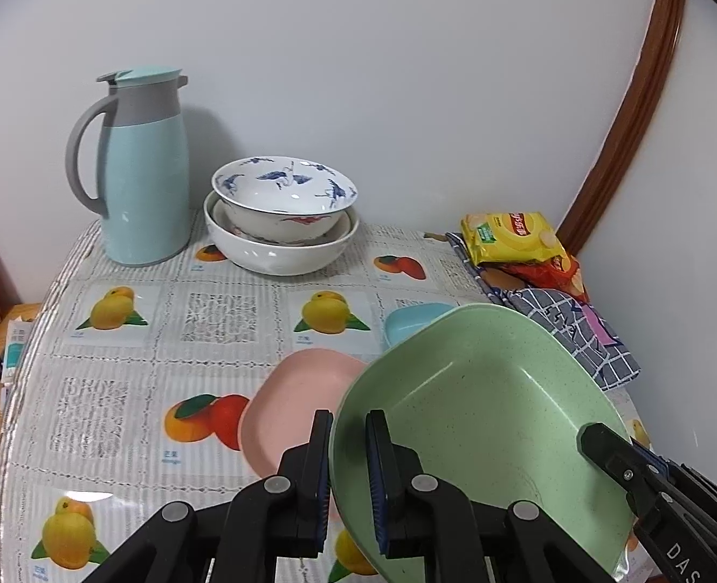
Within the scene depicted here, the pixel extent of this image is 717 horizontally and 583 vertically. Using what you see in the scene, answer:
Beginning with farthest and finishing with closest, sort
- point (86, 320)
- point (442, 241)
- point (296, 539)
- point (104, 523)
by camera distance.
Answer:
point (442, 241) > point (86, 320) > point (104, 523) > point (296, 539)

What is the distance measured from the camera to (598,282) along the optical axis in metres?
0.641

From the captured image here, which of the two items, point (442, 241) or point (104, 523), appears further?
point (442, 241)

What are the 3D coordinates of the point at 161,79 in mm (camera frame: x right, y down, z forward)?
(-193, -225, 242)

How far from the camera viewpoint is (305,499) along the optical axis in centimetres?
6.7

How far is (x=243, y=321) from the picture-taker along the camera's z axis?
331 millimetres

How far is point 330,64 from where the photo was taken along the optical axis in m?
0.387

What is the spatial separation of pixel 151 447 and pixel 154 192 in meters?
0.269

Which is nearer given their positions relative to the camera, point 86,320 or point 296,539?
point 296,539

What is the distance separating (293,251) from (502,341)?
235mm

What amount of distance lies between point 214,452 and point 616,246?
836 mm

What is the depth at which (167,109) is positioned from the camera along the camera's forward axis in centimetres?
27.5

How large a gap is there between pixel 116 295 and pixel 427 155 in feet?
1.645

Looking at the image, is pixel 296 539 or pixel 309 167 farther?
pixel 309 167

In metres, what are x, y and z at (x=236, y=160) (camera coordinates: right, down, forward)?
(-0.161, -0.181, 0.403)

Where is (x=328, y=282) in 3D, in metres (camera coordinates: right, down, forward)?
(-0.037, -0.012, 0.412)

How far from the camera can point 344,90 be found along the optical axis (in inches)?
16.50

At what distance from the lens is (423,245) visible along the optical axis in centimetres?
56.4

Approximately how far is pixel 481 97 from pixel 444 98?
7.1 cm

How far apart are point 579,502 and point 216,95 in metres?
0.548

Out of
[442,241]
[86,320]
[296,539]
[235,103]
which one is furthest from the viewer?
[442,241]

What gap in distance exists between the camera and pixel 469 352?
0.162 metres

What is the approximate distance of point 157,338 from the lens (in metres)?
0.283
